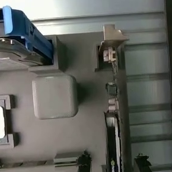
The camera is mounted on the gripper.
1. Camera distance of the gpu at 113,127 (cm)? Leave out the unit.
21.8
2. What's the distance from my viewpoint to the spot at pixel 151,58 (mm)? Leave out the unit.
296
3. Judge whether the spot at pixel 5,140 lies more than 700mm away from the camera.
No.
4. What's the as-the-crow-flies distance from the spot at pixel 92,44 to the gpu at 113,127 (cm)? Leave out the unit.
12.1
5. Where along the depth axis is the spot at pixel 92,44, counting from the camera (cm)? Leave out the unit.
29.6
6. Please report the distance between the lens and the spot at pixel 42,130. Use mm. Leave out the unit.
295
